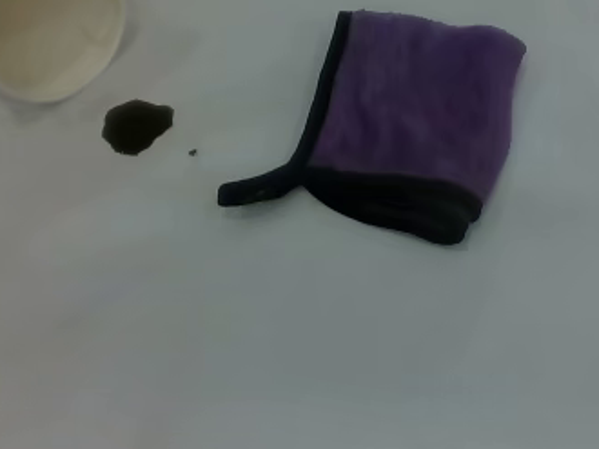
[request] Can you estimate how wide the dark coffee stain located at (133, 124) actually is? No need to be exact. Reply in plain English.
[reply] I'd estimate 3 cm.
